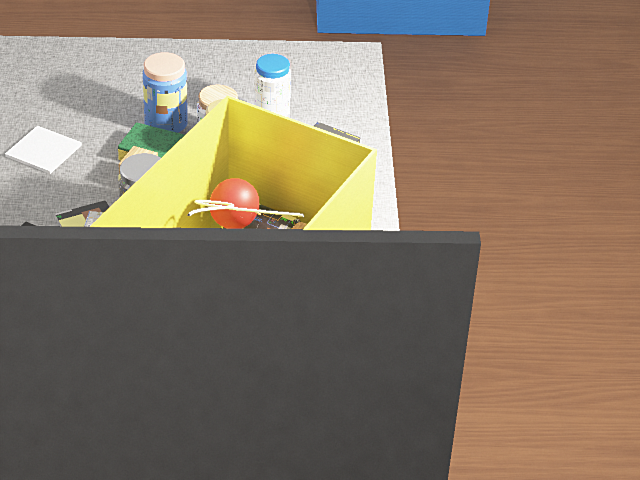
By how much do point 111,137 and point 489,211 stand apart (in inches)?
51.20

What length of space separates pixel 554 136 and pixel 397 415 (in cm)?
219.9

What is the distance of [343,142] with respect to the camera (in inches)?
89.72

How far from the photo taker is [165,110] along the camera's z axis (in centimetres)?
258.6

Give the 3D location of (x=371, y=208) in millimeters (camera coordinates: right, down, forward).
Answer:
(79, -48, 2330)

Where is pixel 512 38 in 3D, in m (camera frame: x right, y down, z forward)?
(0.535, -0.560, 4.237)

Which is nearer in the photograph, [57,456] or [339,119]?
[57,456]

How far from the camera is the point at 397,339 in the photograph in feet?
5.680

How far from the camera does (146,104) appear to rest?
102.26 inches

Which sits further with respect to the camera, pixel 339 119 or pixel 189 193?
pixel 339 119

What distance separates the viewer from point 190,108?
8.828ft

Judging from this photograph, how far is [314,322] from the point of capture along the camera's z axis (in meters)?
1.711

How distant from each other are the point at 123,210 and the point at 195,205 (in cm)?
22.4

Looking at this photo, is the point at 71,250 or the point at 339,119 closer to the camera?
the point at 71,250

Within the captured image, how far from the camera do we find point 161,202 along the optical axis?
226.4 cm

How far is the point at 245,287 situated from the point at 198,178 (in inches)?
27.54

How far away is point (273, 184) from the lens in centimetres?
240.5

